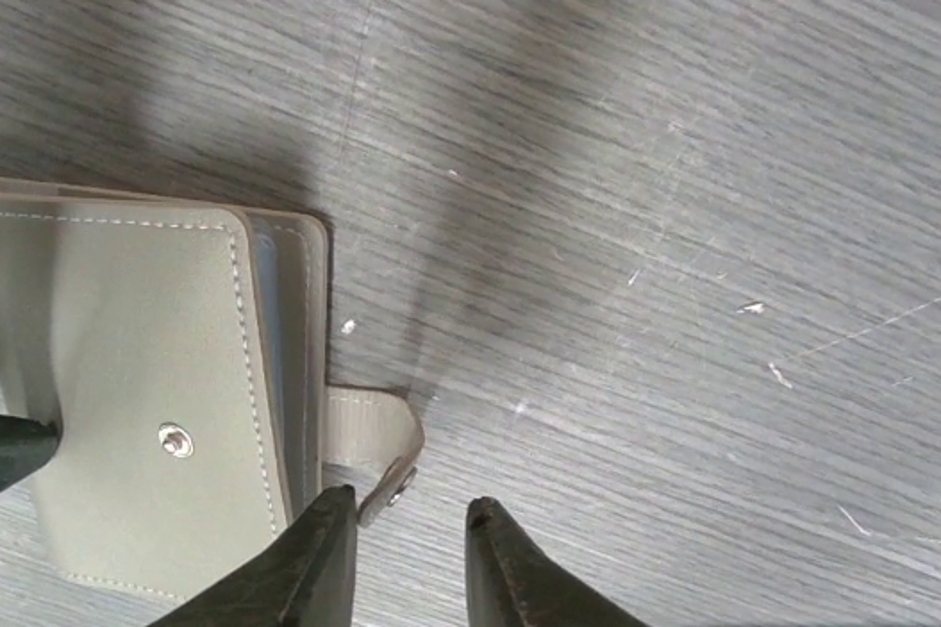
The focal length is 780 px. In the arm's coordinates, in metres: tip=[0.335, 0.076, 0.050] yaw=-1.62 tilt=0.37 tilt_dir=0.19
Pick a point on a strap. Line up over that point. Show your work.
Strap: at (377, 436)
Going straight down, the gripper lands at: (425, 410)
Gap right in the image: about -0.012 m
Gap up in the image: about -0.008 m
Image right, in the arm's axes = (cos(yaw), sin(yaw)) = (cos(-1.62), sin(-1.62)) = (-0.049, -0.999)
Image up, in the arm's axes = (-sin(yaw), cos(yaw)) = (0.999, -0.049)
Move = gap right * image right + gap up * image up = -0.012 * (-0.049, -0.999) + (-0.008) * (0.999, -0.049) = (-0.007, 0.012) m
Goal = tip + move = (0.335, 0.076) + (-0.007, 0.012) = (0.328, 0.088) m
Length of the move = sqrt((-0.007)^2 + 0.012^2) = 0.014 m
Already lined up (within 0.02 m)? 0.014 < 0.02, so yes
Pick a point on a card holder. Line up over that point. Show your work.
Card holder: at (150, 297)
Going straight down, the gripper lands at: (425, 410)
Gap right in the image: about -0.055 m
Gap up in the image: about 0.033 m
Image right, in the arm's axes = (cos(yaw), sin(yaw)) = (cos(-1.62), sin(-1.62)) = (-0.049, -0.999)
Image up, in the arm's axes = (-sin(yaw), cos(yaw)) = (0.999, -0.049)
Move = gap right * image right + gap up * image up = -0.055 * (-0.049, -0.999) + 0.033 * (0.999, -0.049) = (0.036, 0.053) m
Goal = tip + move = (0.335, 0.076) + (0.036, 0.053) = (0.371, 0.129) m
Length of the move = sqrt(0.036^2 + 0.053^2) = 0.064 m
Already lined up (within 0.02 m)? 0.064 >= 0.02, so no
